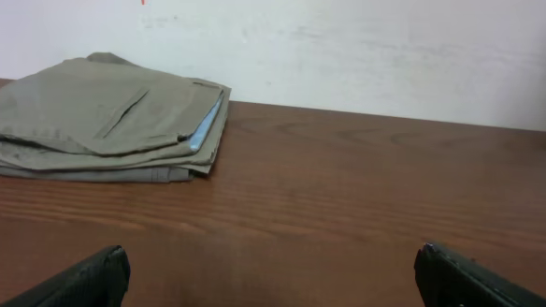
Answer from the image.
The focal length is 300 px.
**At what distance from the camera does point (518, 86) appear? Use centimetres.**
Approx. 59.8 cm.

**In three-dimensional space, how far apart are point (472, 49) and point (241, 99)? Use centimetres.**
Approx. 44.3 cm.

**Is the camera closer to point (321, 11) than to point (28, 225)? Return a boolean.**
False

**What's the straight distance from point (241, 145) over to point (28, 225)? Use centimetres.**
Approx. 27.1 cm.

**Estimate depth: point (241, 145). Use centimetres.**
Approx. 46.7 cm.

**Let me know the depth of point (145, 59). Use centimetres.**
Approx. 55.5 cm.

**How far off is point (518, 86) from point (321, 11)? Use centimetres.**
Approx. 42.9 cm.

